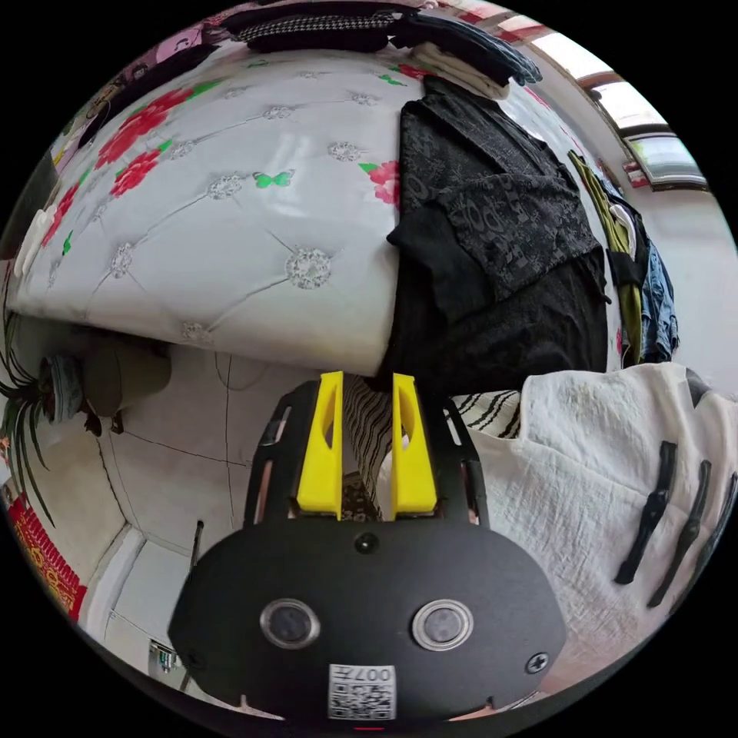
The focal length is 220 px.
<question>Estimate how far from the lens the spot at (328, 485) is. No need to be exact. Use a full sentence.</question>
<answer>The camera is separated from the spot at (328, 485) by 0.07 metres.</answer>
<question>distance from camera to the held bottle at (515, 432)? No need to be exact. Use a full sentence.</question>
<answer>This photo doesn't show any held bottle.</answer>
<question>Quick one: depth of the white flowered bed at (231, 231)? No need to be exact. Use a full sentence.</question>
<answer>Measured from the camera, the white flowered bed at (231, 231) is 0.13 metres away.</answer>
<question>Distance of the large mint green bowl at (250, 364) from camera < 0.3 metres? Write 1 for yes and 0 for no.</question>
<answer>I can't answer that: there isn't a large mint green bowl in the photo.</answer>
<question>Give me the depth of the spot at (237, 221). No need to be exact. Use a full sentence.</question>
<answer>The camera is separated from the spot at (237, 221) by 0.13 metres.</answer>
